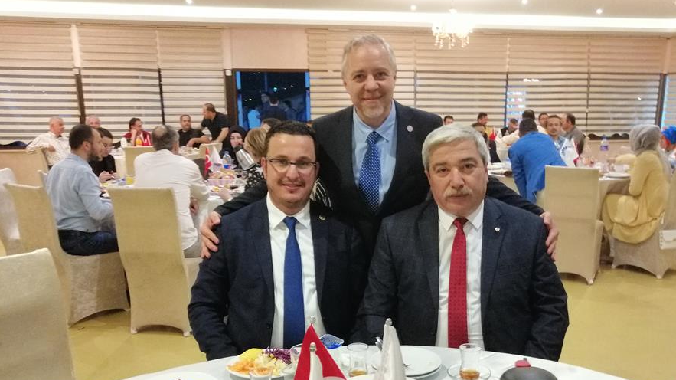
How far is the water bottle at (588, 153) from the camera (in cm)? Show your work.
Opposite edges: (588, 142), (585, 166)
Physical size: about 26.6 cm
Size in pixels = sqrt((588 - 585)^2 + (166 - 142)^2) = 24 px
Focal length: about 600 px
Distance from the camera = focal length * physical size / size in pixels = 600 * 26.6 / 24 = 665.0 cm
